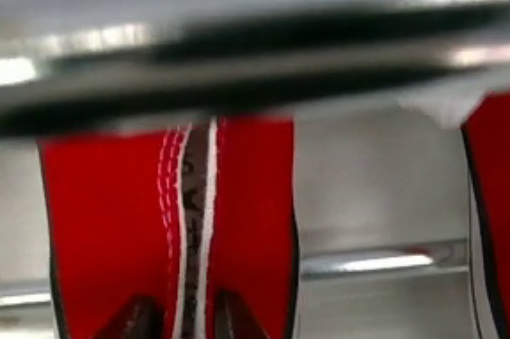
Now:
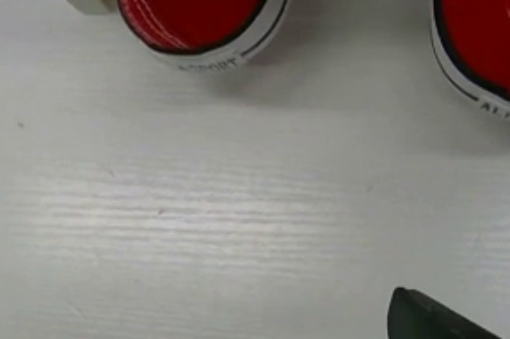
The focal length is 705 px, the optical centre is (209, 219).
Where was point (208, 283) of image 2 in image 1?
out of view
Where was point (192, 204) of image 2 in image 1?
out of view
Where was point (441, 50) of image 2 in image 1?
out of view
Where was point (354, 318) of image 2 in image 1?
out of view
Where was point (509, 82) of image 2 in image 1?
out of view
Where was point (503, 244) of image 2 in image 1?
out of view
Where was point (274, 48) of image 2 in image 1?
out of view
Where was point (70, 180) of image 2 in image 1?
out of view
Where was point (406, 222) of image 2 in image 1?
out of view
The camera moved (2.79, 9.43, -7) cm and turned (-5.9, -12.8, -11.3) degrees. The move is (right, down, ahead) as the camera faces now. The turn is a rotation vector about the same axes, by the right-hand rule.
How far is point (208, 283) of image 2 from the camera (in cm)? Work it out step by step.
Match in image 1: out of view, so can't triangulate
Depth by eye ≈ 28.6 cm
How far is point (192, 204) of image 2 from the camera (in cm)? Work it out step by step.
Match in image 1: out of view, so can't triangulate
Depth by eye ≈ 29.2 cm
